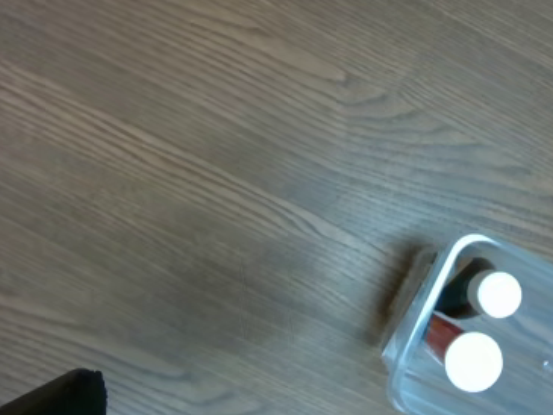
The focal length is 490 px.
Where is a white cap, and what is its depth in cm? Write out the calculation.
Position in the image: (473, 355)
Edges: (473, 332), (473, 391)
Apparent size = 391 - 332 = 59 px
Real size ≈ 3.4 cm
Depth = focal length · real size / apparent size = 490 · 3.4 / 59 = 28.2 cm
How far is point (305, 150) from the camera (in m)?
0.42
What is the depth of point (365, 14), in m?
0.42
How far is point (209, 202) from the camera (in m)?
0.41
